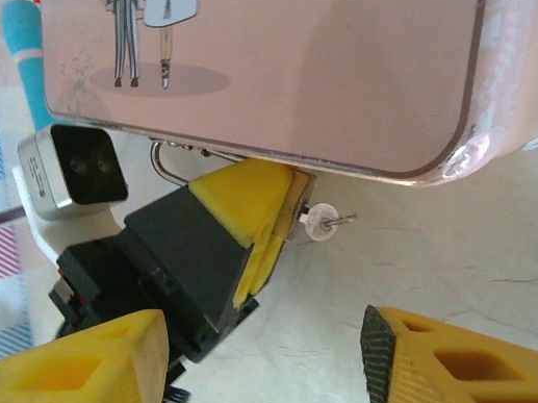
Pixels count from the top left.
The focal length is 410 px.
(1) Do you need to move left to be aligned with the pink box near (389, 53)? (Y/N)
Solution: N
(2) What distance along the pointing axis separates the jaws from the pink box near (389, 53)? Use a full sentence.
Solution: The gripper's remaining advance to be level with the pink box near (389, 53) is 2.8 centimetres.
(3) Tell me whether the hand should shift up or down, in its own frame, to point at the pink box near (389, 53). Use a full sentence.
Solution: In gripper coordinates, pointing straight at the pink box near (389, 53) requires the gripper to move up.
